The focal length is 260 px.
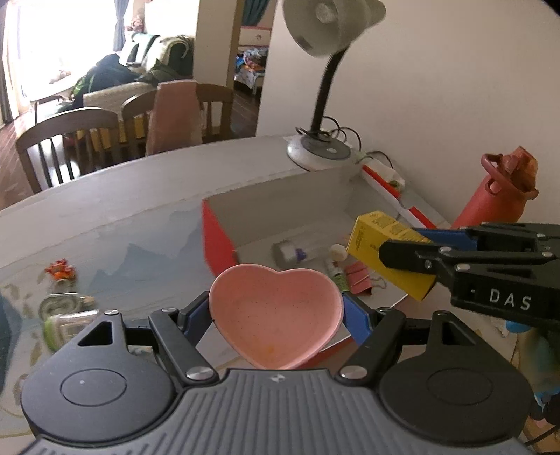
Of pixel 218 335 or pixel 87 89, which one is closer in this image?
pixel 218 335

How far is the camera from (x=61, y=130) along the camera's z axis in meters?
0.626

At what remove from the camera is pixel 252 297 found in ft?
0.458

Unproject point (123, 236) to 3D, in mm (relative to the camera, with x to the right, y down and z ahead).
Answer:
(-237, 4, 358)

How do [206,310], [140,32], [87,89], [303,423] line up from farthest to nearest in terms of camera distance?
[140,32] → [87,89] → [206,310] → [303,423]

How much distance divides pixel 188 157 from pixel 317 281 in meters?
0.474

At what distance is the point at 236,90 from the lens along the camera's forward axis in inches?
120.67

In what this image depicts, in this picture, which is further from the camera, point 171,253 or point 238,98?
point 238,98

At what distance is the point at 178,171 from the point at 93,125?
20.16 inches

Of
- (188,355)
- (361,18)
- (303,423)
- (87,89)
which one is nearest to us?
(303,423)

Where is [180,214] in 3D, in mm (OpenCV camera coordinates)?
(-158, -32, 410)

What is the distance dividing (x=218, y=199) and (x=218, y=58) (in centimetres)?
187.7

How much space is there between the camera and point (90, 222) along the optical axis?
1.188 feet

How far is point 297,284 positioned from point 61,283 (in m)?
0.340

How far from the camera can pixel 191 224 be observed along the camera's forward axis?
398 millimetres

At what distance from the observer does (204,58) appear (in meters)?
1.559

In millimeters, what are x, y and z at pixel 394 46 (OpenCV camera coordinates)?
(306, -492, 510)

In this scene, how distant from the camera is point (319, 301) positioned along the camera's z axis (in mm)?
140

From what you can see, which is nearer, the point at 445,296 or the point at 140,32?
the point at 445,296

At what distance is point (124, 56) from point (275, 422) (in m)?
3.736

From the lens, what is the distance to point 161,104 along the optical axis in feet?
2.606

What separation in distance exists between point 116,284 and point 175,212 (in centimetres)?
15.7

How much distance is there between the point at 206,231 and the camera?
304mm
